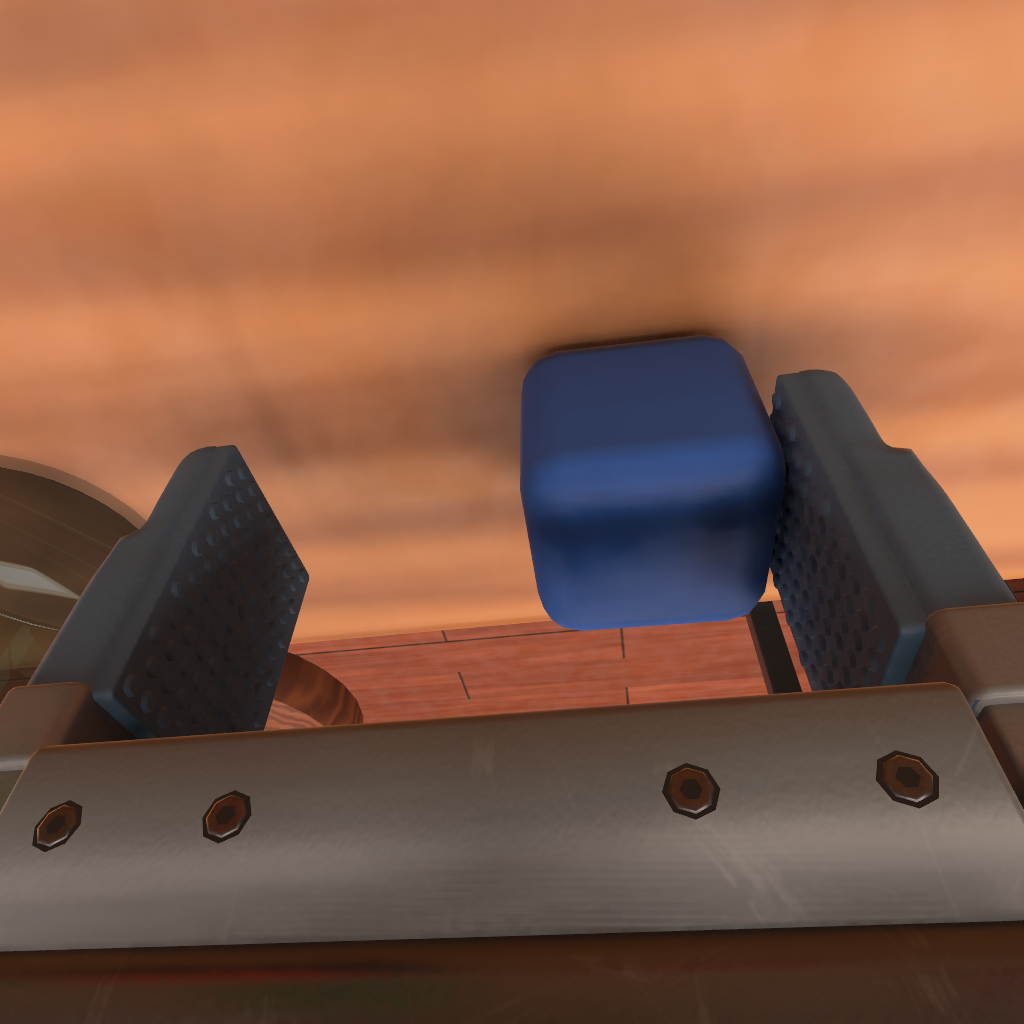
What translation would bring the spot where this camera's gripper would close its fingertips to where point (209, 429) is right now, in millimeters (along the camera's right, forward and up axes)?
(-66, 19, 14)

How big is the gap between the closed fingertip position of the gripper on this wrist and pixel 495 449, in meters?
0.024

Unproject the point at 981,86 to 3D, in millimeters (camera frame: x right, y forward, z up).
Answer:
(71, 103, 64)

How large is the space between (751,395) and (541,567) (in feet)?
0.150

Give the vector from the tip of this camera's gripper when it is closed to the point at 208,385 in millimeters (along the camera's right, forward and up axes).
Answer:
(-63, 11, 22)

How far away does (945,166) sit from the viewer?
0.363 ft

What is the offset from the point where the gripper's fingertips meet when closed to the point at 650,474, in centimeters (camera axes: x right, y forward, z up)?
(2.2, -2.7, 0.1)

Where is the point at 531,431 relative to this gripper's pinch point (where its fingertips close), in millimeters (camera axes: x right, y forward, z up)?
(4, -15, 9)

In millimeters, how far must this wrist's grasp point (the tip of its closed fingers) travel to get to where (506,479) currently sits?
28

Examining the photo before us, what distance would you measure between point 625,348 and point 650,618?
0.050 m

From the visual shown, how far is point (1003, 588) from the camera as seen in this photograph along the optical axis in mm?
76

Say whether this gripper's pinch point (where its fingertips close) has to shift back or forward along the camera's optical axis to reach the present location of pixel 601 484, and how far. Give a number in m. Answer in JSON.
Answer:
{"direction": "back", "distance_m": 0.026}

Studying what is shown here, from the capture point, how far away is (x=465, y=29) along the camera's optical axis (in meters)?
0.099

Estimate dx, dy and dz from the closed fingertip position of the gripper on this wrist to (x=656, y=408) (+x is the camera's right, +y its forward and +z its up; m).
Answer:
(0.024, -0.020, 0.013)

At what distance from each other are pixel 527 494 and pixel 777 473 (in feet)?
0.127

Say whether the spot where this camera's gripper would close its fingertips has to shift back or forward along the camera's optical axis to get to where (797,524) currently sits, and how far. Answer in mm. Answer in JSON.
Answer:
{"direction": "back", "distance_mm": 23}

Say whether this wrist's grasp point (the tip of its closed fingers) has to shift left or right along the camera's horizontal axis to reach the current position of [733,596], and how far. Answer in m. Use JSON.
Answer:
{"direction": "right", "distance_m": 0.039}

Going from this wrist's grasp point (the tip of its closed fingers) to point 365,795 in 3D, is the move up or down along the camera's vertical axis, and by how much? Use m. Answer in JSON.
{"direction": "down", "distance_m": 0.031}

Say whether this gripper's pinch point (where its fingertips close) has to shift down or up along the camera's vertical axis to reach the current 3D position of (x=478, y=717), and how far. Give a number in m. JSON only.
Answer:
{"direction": "down", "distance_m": 0.025}

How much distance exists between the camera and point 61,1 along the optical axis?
3.82 inches
